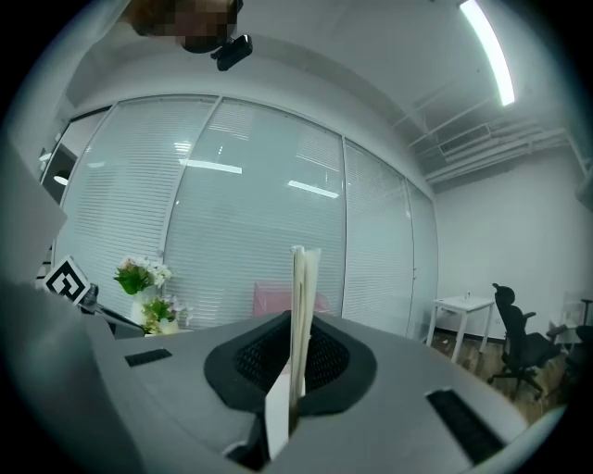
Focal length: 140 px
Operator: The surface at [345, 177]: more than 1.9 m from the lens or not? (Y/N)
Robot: N
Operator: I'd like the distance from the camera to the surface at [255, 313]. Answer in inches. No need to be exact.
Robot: 25 in
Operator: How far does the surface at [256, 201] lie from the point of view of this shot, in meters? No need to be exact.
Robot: 0.78 m
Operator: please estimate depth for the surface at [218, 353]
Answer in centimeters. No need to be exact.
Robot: 5 cm
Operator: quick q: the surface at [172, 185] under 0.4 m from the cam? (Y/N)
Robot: N
